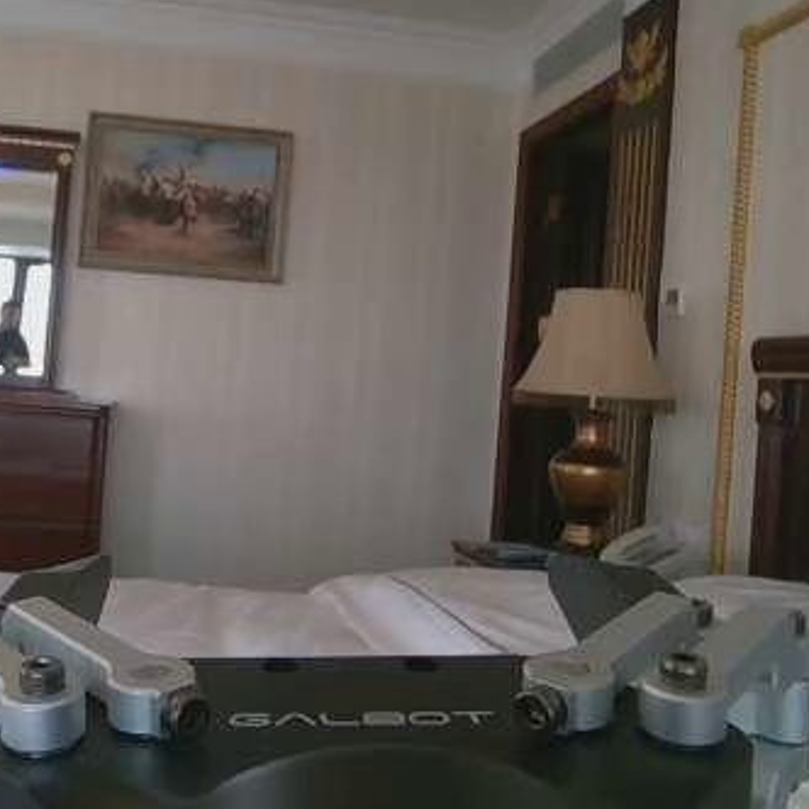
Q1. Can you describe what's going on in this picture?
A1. A dark gripper with silver metal linkages is in the foreground, in front of a bed with white bedding. Behind it are a lamp with a beige shade and a telephone, a framed picture on a pale wall, and a mirror above dark wooden furniture on the left.

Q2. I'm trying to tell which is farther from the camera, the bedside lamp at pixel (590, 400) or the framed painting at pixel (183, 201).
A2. the framed painting

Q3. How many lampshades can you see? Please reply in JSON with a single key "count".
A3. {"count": 1}

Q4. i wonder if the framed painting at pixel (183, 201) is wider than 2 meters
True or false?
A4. false

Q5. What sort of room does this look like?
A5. It looks like a bedroom, possibly in a hotel, with traditional decor.

